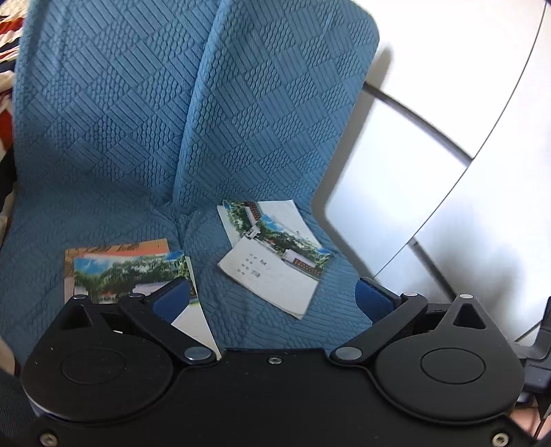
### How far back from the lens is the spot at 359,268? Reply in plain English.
Relative to the camera, the spot at 359,268 sits at a depth of 675 mm.

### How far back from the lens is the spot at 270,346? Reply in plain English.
Relative to the camera, the spot at 270,346 sits at a depth of 352 mm.

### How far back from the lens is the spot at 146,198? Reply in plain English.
Relative to the camera, the spot at 146,198 sits at a depth of 479 mm.

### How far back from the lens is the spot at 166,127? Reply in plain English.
Relative to the camera, the spot at 166,127 sits at a depth of 406 mm.

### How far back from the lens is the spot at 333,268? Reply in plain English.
Relative to the camera, the spot at 333,268 sits at a depth of 543 mm.

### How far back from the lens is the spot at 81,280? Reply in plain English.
Relative to the camera, the spot at 81,280 sits at a depth of 263 mm.

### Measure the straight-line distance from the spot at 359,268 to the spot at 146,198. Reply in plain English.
Straight-line distance, the spot at 359,268 to the spot at 146,198: 564 mm.

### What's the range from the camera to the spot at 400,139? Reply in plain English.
The photo places the spot at 400,139 at a depth of 541 mm.

